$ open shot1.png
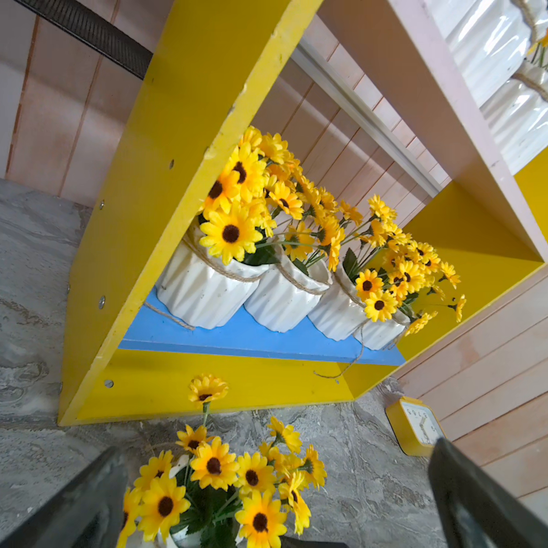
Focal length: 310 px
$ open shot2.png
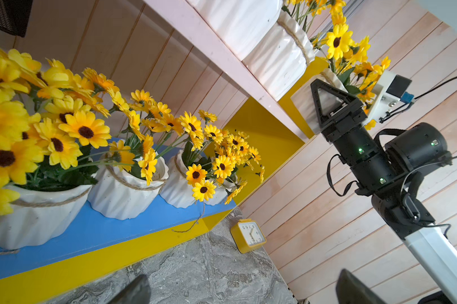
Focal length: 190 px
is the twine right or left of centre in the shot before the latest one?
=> Right
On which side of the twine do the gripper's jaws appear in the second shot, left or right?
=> Right
